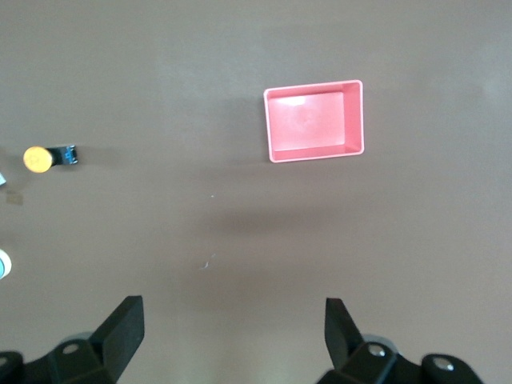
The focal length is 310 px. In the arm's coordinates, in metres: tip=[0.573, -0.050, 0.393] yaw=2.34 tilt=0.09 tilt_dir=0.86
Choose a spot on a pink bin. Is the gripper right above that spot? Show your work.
Pink bin: pixel (315, 119)
Where the gripper would land: (247, 182)
Offset right in the image ≈ 0.116 m
Offset up in the image ≈ 0.107 m
Image right, in the arm's axes = (cos(yaw), sin(yaw)) = (cos(2.34), sin(2.34)) = (-0.696, 0.718)
Image up, in the arm's axes = (-sin(yaw), cos(yaw)) = (-0.718, -0.696)
Move = offset right × image right + offset up × image up = 0.116 × (-0.696, 0.718) + 0.107 × (-0.718, -0.696) = (-0.158, 0.009) m
New position = tip + move = (0.573, -0.050) + (-0.158, 0.009) = (0.415, -0.041) m
Distance to move = √((-0.158)² + 0.009²) = 0.158 m
Lined up (within 0.02 m)? 0.158 ≥ 0.02, so no
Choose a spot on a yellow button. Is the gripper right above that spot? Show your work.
Yellow button: pixel (38, 159)
Where the gripper would land: (247, 182)
Offset right in the image ≈ -0.311 m
Offset up in the image ≈ 0.052 m
Image right, in the arm's axes = (cos(yaw), sin(yaw)) = (cos(2.34), sin(2.34)) = (-0.696, 0.718)
Image up, in the arm's axes = (-sin(yaw), cos(yaw)) = (-0.718, -0.696)
Move = offset right × image right + offset up × image up = -0.311 × (-0.696, 0.718) + 0.052 × (-0.718, -0.696) = (0.179, -0.259) m
New position = tip + move = (0.573, -0.050) + (0.179, -0.259) = (0.752, -0.309) m
Distance to move = √(0.179² + (-0.259)²) = 0.315 m
Lined up (within 0.02 m)? 0.315 ≥ 0.02, so no
